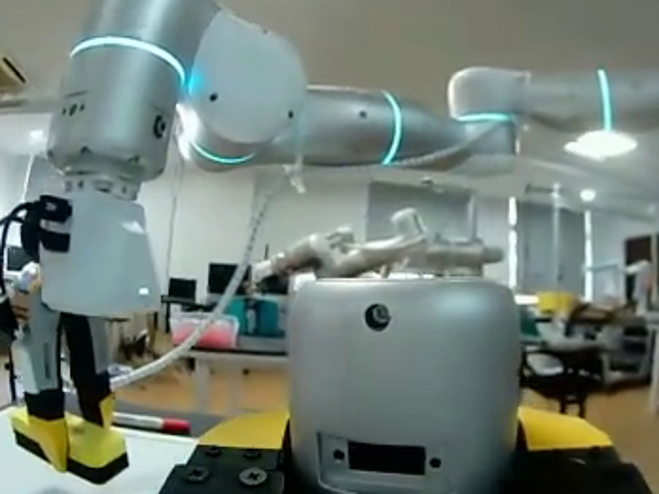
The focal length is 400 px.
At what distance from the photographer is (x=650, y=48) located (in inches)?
72.70

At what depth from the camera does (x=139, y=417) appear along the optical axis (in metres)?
0.480

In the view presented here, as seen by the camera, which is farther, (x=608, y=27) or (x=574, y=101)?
(x=608, y=27)

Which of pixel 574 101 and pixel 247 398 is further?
pixel 247 398

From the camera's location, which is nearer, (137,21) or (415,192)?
(137,21)

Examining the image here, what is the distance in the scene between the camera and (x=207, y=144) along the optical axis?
0.337 metres

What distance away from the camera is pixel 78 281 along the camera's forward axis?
20.9 cm

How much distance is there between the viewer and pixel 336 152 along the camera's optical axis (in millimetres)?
441

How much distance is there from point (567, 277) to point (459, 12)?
3.657 meters

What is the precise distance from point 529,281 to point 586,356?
9.187ft

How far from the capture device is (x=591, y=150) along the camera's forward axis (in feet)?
11.942

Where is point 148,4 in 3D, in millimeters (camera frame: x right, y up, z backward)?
(-138, 166, -226)

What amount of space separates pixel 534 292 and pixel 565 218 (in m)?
1.039

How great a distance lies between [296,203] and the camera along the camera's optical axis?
497.5 centimetres

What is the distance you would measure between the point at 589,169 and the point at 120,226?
16.598 feet

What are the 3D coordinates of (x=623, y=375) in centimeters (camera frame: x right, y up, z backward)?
(292.0, -137.1, -312.7)

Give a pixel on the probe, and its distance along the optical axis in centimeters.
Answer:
[404, 417], 6.9 centimeters

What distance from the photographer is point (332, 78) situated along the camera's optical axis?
120.74 inches
